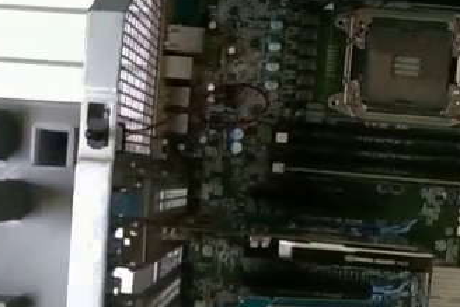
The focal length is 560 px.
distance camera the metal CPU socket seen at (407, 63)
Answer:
approx. 38.0 cm
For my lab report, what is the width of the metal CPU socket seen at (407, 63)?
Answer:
approx. 5.9 cm
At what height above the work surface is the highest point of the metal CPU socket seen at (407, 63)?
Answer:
approx. 2.2 cm
